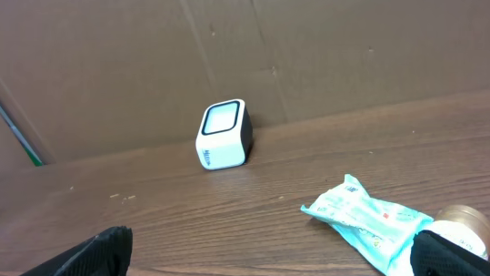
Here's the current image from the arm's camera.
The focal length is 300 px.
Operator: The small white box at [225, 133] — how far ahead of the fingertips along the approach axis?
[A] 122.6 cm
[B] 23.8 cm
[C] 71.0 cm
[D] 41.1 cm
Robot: [D]
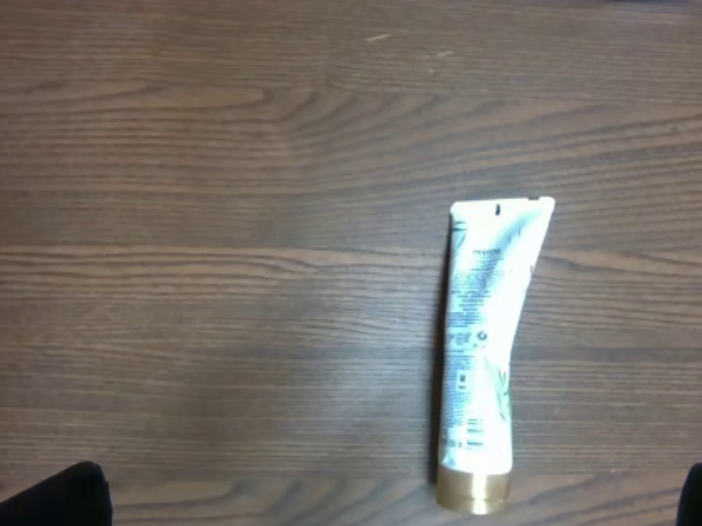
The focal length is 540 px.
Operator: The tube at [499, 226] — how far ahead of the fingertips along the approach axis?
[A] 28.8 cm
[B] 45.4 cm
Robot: [A]
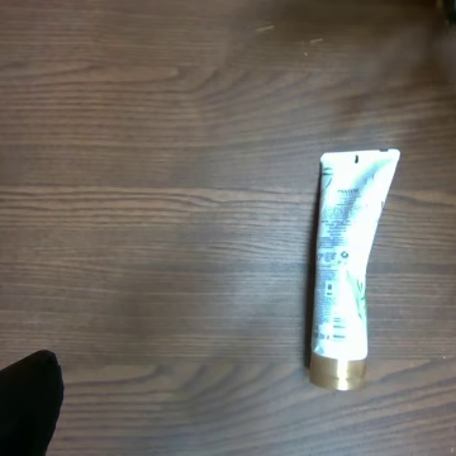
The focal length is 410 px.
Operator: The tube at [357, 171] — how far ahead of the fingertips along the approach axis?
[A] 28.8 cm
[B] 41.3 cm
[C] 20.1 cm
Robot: [A]
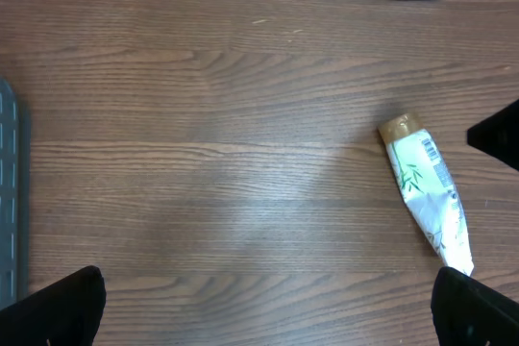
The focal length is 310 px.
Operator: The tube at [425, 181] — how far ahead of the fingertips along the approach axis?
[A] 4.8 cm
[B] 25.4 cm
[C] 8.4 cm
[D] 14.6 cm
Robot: [B]
